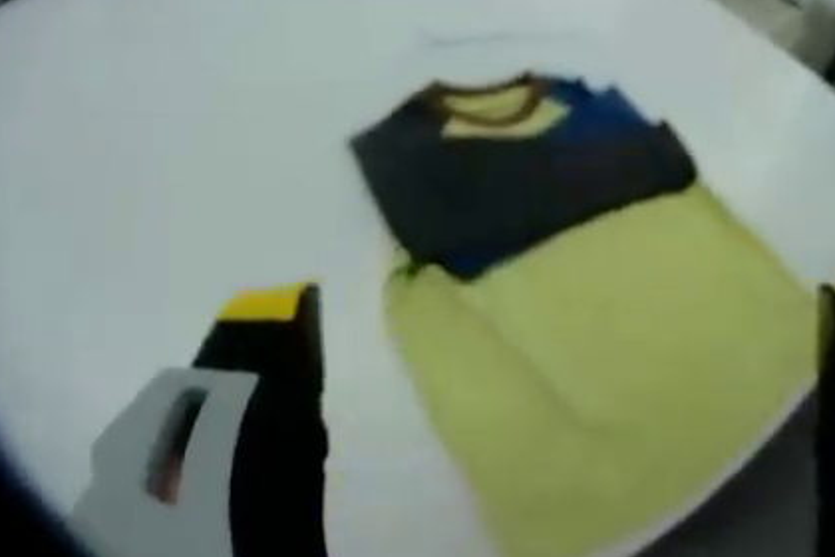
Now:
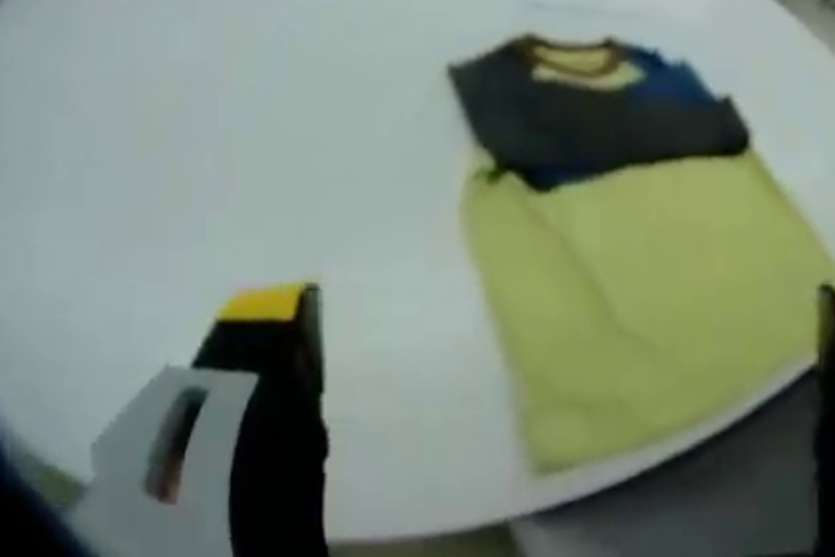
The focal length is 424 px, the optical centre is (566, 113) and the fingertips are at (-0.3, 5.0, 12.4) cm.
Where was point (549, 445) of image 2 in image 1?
[525, 553]
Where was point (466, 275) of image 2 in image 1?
[400, 390]
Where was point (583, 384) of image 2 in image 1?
[547, 488]
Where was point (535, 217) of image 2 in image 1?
[465, 312]
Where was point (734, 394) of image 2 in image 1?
[714, 465]
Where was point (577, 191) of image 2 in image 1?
[507, 272]
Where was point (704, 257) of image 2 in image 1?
[661, 321]
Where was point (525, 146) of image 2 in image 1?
[444, 226]
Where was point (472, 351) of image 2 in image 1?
[422, 467]
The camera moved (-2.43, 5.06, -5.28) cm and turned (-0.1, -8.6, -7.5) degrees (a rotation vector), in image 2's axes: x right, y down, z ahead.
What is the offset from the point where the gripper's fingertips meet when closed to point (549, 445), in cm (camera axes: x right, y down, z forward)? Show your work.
In image 1: (525, 553)
Lens distortion: too large to triangulate
Depth by eye: about 20.4 cm
Right of the camera: about -1.1 cm
Down from the camera: about 20.8 cm
Offset = (right, down, depth) - fingertips = (-1.1, 20.8, 20.4) - (-0.3, 5.0, 12.4) = (-0.8, 15.8, 8.0) cm
Between the fingers? no
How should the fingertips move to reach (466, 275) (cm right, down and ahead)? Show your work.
In image 1: (400, 390)
Lens distortion: too large to triangulate
Depth by eye: about 28.7 cm
Right of the camera: about -7.3 cm
Down from the camera: about 11.8 cm
Offset = (right, down, depth) - fingertips = (-7.3, 11.8, 28.7) - (-0.3, 5.0, 12.4) = (-7.0, 6.8, 16.3) cm
Between the fingers? no
